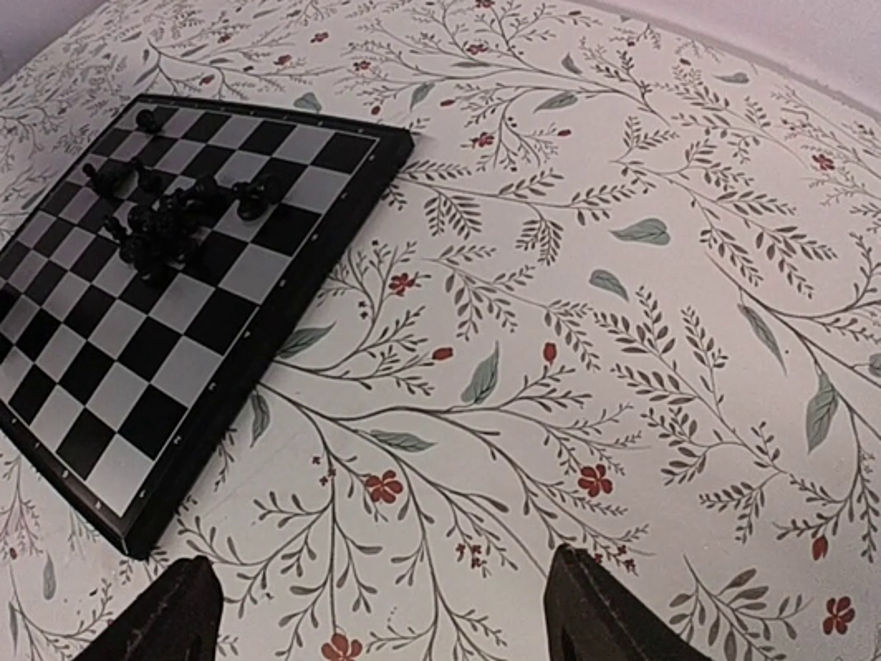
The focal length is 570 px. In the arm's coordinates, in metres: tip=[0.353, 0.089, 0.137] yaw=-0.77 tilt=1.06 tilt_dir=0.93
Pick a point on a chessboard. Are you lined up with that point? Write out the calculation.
Chessboard: pixel (116, 375)
Going straight down, the gripper lands at: (455, 611)
Offset right in the picture ≈ -0.171 m
Offset up in the picture ≈ 0.119 m
Picture right, in the arm's axes = (cos(yaw), sin(yaw)) = (cos(-0.77), sin(-0.77)) = (0.718, -0.696)
Picture up, in the arm's axes = (-sin(yaw), cos(yaw)) = (0.696, 0.718)
Move = offset right × picture right + offset up × picture up = -0.171 × (0.718, -0.696) + 0.119 × (0.696, 0.718) = (-0.040, 0.204) m
New position = tip + move = (0.353, 0.089) + (-0.040, 0.204) = (0.313, 0.293) m
Length of the move = √((-0.040)² + 0.204²) = 0.208 m
Lined up (within 0.02 m)? 0.208 ≥ 0.02, so no
